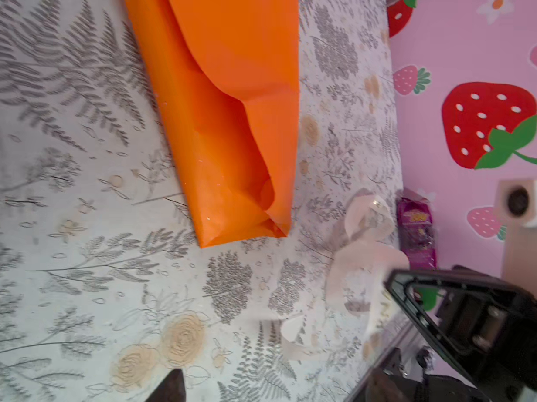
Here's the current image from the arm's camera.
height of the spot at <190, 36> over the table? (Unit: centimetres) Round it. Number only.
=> 5
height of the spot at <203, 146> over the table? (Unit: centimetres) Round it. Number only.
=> 3
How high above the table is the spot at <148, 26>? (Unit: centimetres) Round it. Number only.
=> 3
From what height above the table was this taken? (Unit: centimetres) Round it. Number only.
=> 22
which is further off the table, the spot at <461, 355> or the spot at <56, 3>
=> spot at <461, 355>
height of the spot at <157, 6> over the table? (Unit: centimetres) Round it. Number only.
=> 3
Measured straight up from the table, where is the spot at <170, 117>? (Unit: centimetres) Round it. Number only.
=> 2
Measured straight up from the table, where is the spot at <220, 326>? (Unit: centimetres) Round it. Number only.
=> 0
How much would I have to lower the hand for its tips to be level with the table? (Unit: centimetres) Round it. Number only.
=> 15
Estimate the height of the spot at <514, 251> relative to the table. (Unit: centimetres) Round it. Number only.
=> 21
